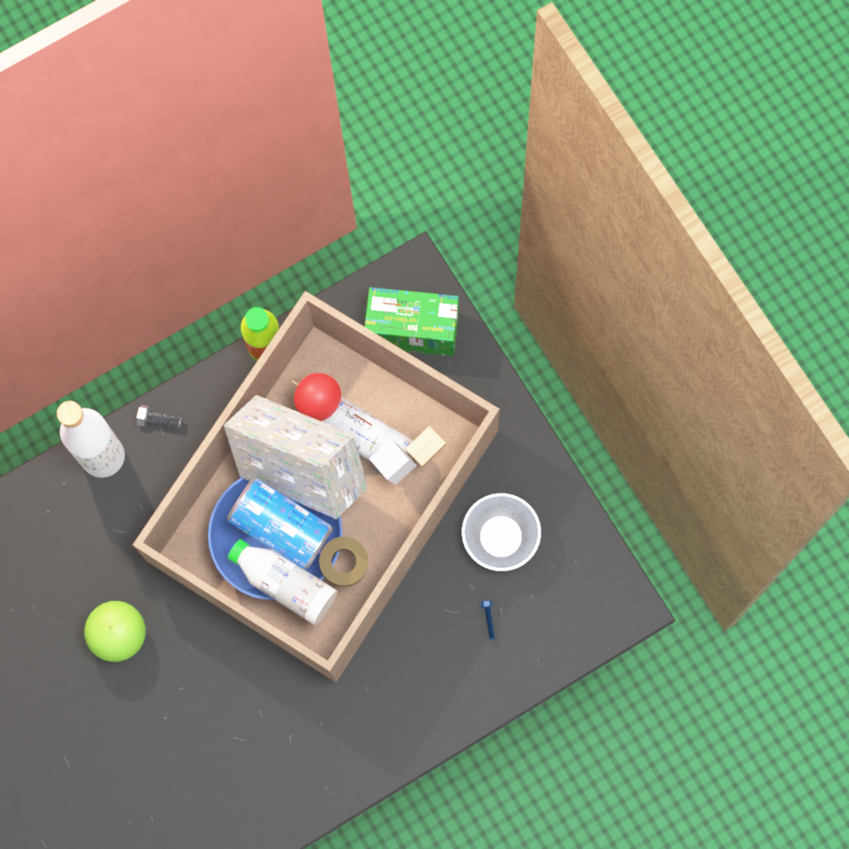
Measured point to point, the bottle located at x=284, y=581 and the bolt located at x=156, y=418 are 1.0 feet apart.
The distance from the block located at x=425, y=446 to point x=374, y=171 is 3.3 feet.
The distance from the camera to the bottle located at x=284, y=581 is 8.2 feet.
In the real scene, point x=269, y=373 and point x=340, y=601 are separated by 1.0 feet, point to point.
